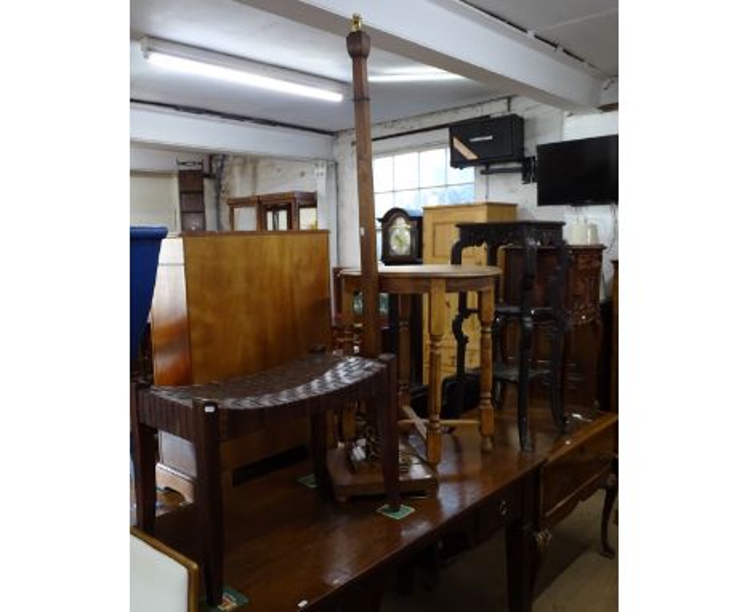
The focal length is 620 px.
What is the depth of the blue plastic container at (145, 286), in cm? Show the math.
Edge pixels: (133, 225), (133, 366)
Physical span ≈ 22.7 cm
Span in pixels = 366 - 225 = 141 px
Distance = focal length × physical span / span in pixels = 620 × 22.7 / 141 = 99.8 cm
